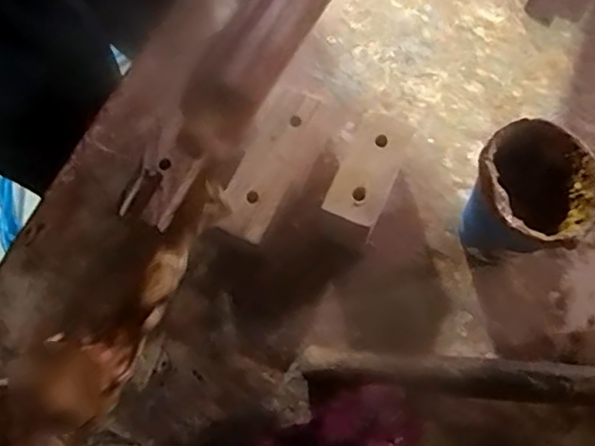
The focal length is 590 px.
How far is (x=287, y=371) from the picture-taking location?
46.4cm

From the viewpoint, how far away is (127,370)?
228mm

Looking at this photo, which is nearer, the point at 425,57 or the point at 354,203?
the point at 354,203

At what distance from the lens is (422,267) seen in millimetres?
493

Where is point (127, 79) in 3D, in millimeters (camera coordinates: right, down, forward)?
(-152, -129, 536)

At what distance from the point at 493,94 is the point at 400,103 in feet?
0.290

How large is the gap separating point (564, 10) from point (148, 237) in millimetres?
449

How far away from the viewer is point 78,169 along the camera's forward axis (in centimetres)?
52.2

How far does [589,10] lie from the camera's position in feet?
1.829

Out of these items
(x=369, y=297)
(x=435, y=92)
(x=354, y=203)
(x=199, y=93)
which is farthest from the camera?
(x=435, y=92)

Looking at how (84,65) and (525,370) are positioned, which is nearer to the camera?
(525,370)

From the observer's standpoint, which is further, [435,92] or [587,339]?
[435,92]

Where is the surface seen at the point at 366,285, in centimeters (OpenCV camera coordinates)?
(5.8, 5.2, 48.8)

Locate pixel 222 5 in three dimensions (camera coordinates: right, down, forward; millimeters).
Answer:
(-72, -212, 574)

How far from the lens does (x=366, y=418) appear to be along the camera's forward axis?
1.330ft

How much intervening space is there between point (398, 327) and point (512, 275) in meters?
0.111

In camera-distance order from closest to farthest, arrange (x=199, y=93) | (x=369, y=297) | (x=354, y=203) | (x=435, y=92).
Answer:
(x=199, y=93), (x=354, y=203), (x=369, y=297), (x=435, y=92)

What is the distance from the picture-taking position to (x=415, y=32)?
1.818 ft

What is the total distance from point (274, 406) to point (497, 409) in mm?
174

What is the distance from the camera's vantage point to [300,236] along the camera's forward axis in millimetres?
498

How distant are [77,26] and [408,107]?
0.985 ft

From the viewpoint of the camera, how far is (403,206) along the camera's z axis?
508mm

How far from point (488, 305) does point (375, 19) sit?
0.291m
